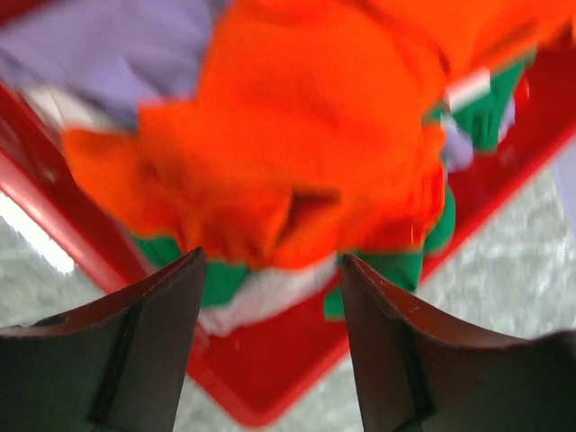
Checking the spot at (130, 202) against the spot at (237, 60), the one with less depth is the spot at (237, 60).
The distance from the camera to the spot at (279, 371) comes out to 257 millimetres.
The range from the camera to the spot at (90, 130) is 168 millimetres.
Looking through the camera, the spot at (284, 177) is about 164 millimetres away.
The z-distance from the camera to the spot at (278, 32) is 155 millimetres.
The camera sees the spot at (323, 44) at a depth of 159 millimetres.
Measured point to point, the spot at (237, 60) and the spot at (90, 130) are 79 millimetres apart.
